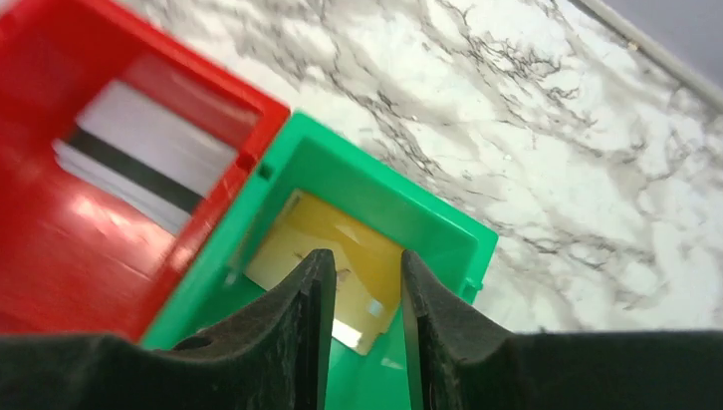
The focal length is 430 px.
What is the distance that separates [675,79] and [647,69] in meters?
0.04

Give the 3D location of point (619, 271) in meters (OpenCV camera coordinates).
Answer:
(0.203, 0.053, 0.329)

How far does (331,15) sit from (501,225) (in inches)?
7.76

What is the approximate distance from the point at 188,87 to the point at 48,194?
0.10 meters

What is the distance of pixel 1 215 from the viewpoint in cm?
23.0

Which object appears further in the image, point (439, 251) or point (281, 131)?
point (439, 251)

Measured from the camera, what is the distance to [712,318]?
342mm

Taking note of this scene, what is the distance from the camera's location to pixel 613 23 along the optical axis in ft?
1.29

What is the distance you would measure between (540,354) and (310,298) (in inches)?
2.88

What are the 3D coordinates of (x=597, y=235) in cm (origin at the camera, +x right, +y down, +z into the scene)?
(18.6, 2.4, 33.1)

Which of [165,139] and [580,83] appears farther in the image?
[580,83]

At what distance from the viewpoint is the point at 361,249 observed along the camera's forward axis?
0.881 feet

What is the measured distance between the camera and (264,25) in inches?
11.78

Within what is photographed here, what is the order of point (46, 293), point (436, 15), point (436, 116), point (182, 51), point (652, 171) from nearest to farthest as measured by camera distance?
point (182, 51) → point (46, 293) → point (436, 116) → point (436, 15) → point (652, 171)

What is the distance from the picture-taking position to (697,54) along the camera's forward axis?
40.3cm

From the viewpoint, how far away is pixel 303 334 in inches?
3.51

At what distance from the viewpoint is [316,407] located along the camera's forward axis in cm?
10.4

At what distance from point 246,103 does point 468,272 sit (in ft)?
0.43

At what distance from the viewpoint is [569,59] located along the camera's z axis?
368 millimetres

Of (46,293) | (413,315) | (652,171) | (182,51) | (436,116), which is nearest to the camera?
(413,315)

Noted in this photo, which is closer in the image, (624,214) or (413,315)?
(413,315)

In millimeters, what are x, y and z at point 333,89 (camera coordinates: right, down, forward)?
(-19, -80, 301)

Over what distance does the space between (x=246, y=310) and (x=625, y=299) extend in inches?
12.98
